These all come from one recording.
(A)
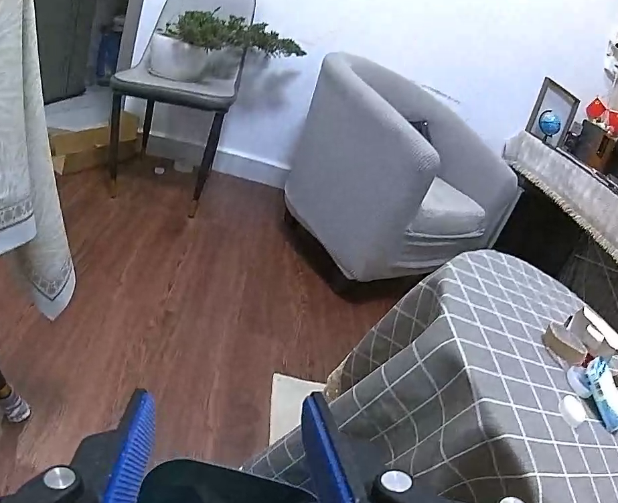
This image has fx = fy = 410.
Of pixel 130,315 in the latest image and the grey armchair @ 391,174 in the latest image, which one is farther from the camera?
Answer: The grey armchair @ 391,174 in the latest image
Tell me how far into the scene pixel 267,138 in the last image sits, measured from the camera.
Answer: Approx. 175.4 centimetres
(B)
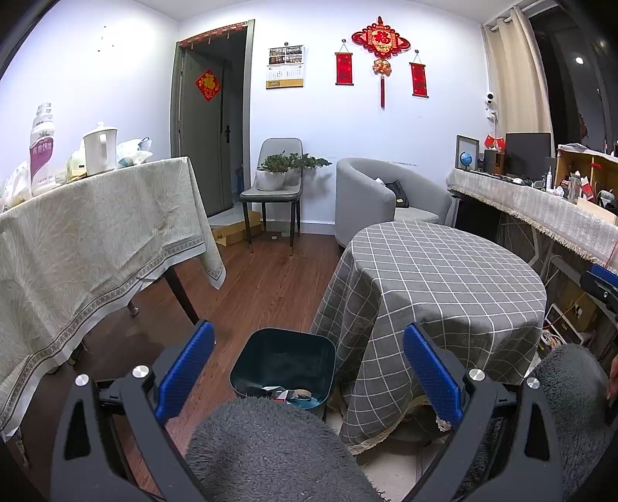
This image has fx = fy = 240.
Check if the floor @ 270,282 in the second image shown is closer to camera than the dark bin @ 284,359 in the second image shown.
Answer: No
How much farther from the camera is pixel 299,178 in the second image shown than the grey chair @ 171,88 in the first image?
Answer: 58.9 centimetres
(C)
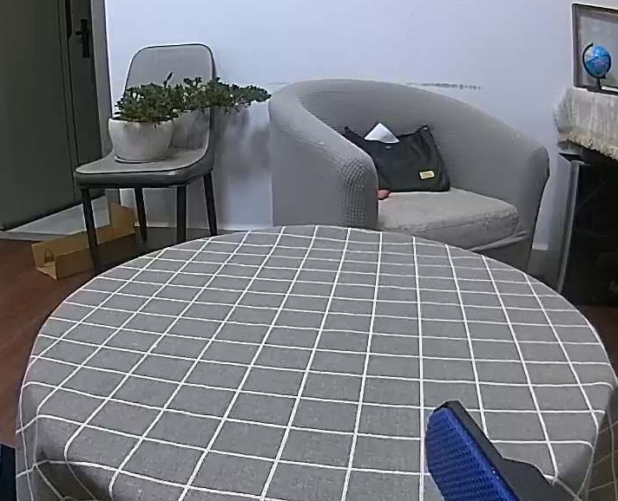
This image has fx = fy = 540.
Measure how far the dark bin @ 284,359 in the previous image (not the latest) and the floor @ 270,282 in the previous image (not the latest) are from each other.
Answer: Approx. 74.1 centimetres
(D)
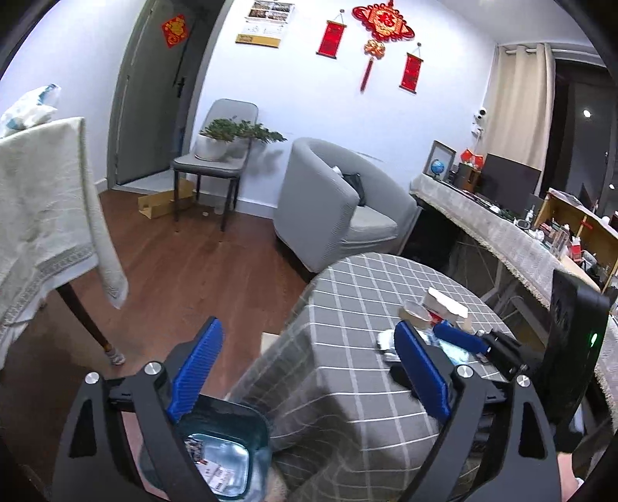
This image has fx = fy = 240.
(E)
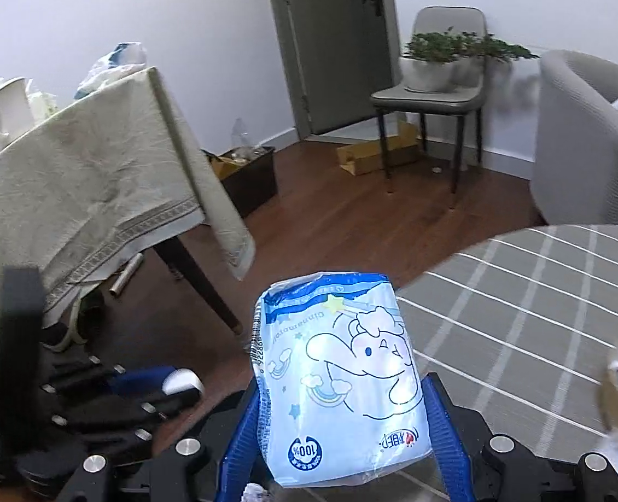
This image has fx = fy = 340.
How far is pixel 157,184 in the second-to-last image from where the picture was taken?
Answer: Approx. 184.0 centimetres
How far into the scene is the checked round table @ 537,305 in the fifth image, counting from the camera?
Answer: Approx. 18.3 centimetres
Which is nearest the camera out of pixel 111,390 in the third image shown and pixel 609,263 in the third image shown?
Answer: Pixel 111,390 in the third image shown
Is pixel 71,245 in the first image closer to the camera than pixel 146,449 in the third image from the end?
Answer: No
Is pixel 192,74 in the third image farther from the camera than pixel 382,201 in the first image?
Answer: Yes
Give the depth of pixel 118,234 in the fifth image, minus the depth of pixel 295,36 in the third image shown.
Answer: -131.2 centimetres
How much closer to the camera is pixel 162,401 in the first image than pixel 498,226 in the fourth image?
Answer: 14.0 centimetres
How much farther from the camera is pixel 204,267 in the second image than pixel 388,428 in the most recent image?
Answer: 63.6 centimetres
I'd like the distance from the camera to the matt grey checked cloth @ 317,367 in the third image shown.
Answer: Approx. 38.3 centimetres
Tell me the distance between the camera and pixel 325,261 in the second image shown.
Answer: Approx. 159.1 centimetres
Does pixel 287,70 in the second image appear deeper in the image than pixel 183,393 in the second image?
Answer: Yes
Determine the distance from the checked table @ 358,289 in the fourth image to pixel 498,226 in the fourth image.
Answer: Approx. 101.9 centimetres
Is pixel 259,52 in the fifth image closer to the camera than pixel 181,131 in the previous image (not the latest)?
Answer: Yes
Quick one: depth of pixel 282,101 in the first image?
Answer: Approx. 167.4 centimetres
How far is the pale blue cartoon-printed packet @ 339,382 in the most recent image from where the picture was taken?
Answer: Approx. 10.2 centimetres
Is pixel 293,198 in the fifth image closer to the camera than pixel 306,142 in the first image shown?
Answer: No
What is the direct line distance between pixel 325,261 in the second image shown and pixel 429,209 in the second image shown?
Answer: Approx. 82.4 centimetres
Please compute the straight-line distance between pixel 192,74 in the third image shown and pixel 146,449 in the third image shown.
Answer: Approx. 174.6 centimetres
